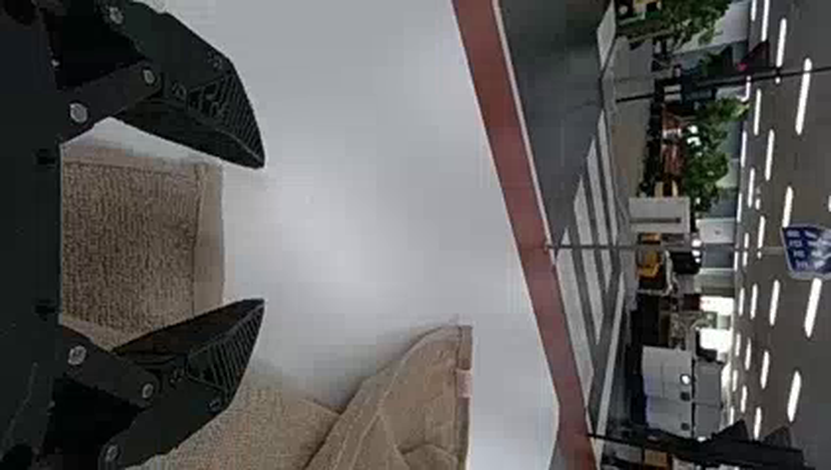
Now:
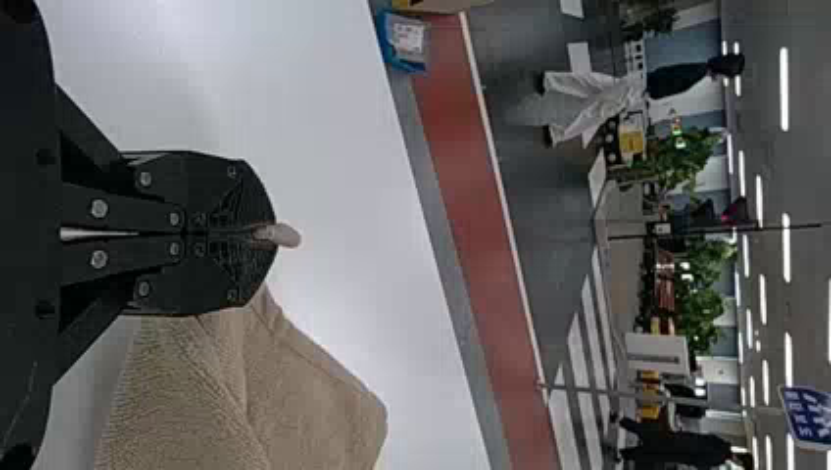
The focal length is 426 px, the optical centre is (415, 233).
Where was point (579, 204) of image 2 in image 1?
[586, 66]
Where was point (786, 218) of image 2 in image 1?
[808, 62]
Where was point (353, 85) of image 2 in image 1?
out of view
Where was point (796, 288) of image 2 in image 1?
[806, 140]
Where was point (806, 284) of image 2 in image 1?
[817, 136]
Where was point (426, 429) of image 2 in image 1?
[460, 215]
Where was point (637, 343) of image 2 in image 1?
[641, 207]
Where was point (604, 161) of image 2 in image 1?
[614, 14]
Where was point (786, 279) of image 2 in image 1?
[798, 131]
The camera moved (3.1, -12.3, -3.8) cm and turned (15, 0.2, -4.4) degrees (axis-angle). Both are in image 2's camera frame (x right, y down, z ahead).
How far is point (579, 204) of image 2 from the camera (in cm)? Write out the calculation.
Same point in image 1: (586, 66)
Lens distortion: small
With the camera's turn undone = (586, 66) rotated by (-15, -0.2, 4.4) degrees = (582, 198)
Parallax in y = 198 - 204 = -6 px, too small to triangulate
Depth ≈ 544.2 cm
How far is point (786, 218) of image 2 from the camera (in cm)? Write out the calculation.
Same point in image 1: (808, 62)
Lens distortion: small
With the camera's turn undone = (808, 62) rotated by (-15, -0.2, 4.4) degrees = (790, 210)
Parallax in y = 210 - 218 = -8 px, too small to triangulate
Depth ≈ 688.6 cm
